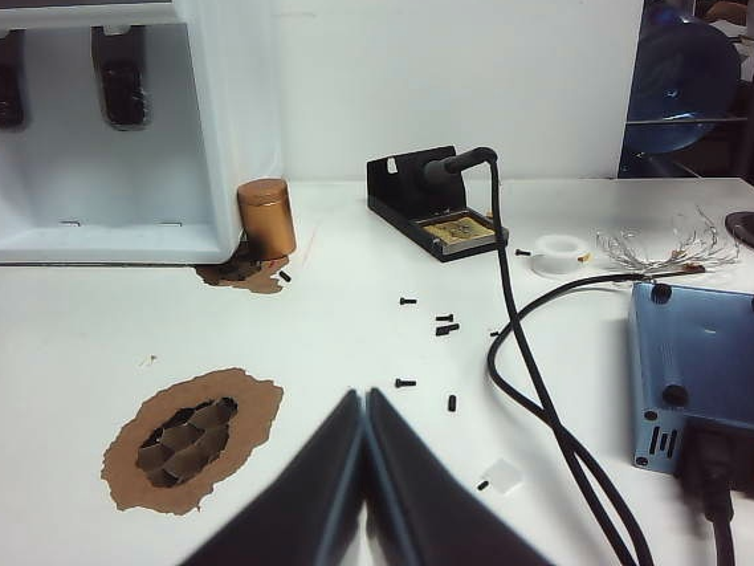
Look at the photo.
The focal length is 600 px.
In this picture, how far from the camera is the small copper cup in mm? Format: JSON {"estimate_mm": 562}
In this picture, how far from the camera is the black soldering stand in mm? Format: JSON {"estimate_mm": 616}
In this picture, how far from the camera is the blue box in mm? Format: JSON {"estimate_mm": 337}
Edge to edge, how wide is the small copper cup in mm? Format: JSON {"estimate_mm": 45}
The small copper cup — real length in mm? Format: JSON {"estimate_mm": 77}
